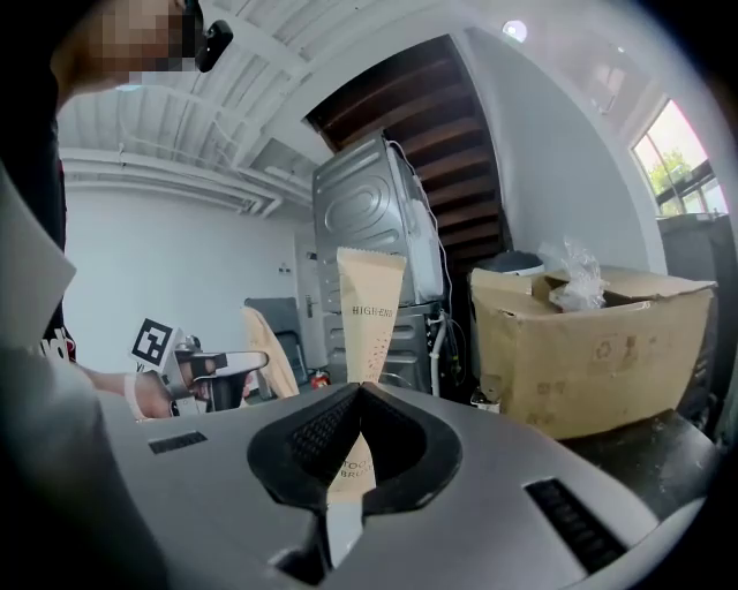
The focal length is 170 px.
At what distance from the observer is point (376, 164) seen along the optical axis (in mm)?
659

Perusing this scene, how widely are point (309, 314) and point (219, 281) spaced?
1.207 m

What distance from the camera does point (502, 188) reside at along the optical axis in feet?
4.233

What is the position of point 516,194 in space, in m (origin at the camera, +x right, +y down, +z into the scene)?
(1.345, -0.915, 1.168)

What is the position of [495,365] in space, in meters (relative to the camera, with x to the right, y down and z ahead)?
(0.253, 0.142, 0.287)

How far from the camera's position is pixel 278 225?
2.151 m

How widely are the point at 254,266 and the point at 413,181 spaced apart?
190.4 cm

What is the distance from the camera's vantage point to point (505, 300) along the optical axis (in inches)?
22.15

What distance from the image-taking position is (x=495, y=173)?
1141 millimetres

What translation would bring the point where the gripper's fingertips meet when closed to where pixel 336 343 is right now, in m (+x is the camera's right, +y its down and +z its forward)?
(-0.145, 0.182, 0.696)

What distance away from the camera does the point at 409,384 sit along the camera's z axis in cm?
60.6

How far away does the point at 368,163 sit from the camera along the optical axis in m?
0.679

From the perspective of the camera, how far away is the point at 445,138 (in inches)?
40.83

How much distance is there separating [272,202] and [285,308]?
50.29 inches

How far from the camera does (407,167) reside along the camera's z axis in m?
0.798

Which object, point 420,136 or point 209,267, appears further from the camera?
point 209,267

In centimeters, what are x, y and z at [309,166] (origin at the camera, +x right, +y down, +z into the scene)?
(-68.2, -149.8, 171.0)

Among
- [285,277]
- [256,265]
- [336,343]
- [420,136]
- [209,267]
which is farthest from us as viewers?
[285,277]

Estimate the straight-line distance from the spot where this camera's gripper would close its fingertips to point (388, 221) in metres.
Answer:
0.641

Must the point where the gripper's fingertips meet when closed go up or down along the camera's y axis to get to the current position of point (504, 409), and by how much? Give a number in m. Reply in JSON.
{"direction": "down", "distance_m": 0.163}

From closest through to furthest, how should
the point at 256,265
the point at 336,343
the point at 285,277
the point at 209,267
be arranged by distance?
the point at 336,343, the point at 209,267, the point at 256,265, the point at 285,277

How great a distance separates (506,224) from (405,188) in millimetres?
1764

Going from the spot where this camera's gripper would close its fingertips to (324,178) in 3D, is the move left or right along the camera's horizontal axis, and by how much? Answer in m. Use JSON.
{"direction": "left", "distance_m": 0.226}

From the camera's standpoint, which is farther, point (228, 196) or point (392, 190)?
point (228, 196)

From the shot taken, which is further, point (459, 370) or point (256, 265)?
point (256, 265)

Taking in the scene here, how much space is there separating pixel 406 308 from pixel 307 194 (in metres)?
1.949

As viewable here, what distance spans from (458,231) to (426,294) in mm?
1688
